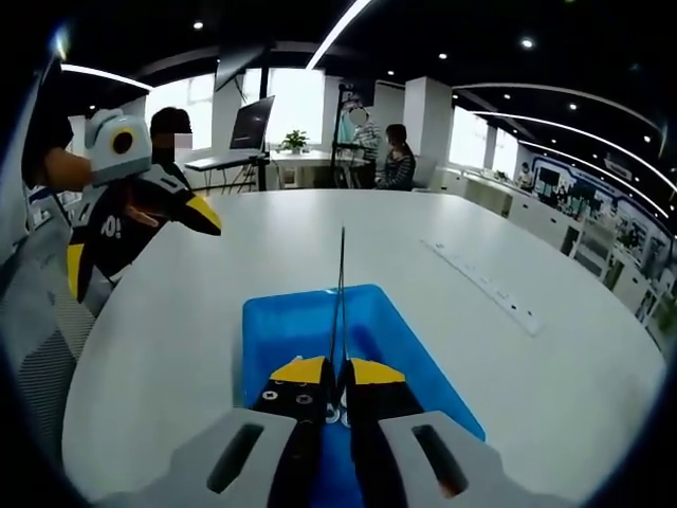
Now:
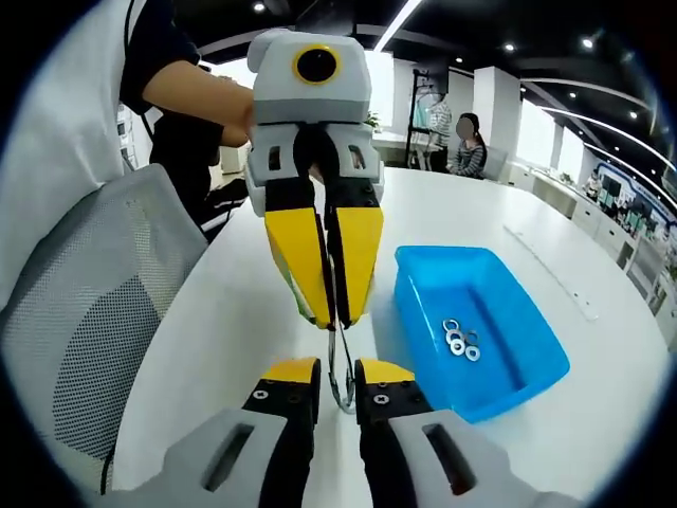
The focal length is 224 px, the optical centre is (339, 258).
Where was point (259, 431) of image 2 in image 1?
on the gripper
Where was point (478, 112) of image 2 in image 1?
[406, 123]
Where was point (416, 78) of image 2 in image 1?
[341, 94]
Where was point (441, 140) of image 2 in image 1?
[369, 153]
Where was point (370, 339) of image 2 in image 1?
[228, 404]
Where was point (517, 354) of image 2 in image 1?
hidden
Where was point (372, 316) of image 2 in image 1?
[233, 378]
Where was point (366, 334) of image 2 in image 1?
[225, 399]
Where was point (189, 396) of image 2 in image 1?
out of view
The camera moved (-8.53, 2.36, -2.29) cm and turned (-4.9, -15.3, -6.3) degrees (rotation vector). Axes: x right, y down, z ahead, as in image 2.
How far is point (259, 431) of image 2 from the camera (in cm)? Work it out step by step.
In image 1: it moves with the camera, so can't triangulate
Estimated depth ≈ 4.7 cm
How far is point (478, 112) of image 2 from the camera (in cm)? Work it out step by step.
In image 1: (406, 123)
Lens distortion: too large to triangulate
Estimated depth ≈ 293.3 cm
